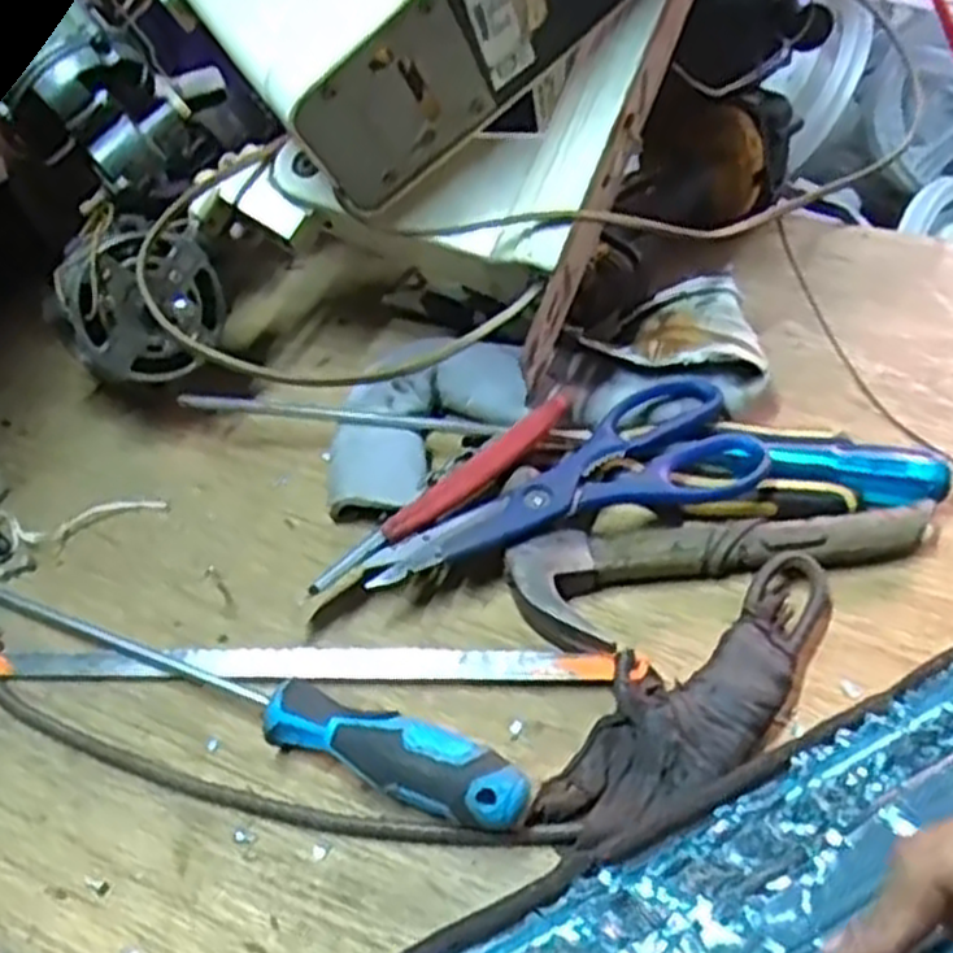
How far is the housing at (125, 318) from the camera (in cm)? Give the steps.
Edge pixels: (53, 298), (225, 298)
Real span across the view ≈ 9.1 cm
Span in pixels = 225 − 53 = 172 px
Focal length ≈ 1020 px
Depth = focal length × real span ÷ span in pixels = 1020 × 9.1 ÷ 172 = 54.0 cm
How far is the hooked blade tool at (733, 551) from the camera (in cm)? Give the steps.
Edge pixels: (503, 574), (924, 540)
Real span across the view ≈ 20.0 cm
Span in pixels = √((924 − 503)² + (574 − 540)²) = 422 px
Depth = focal length × real span ÷ span in pixels = 1020 × 20.0 ÷ 422 = 48.3 cm
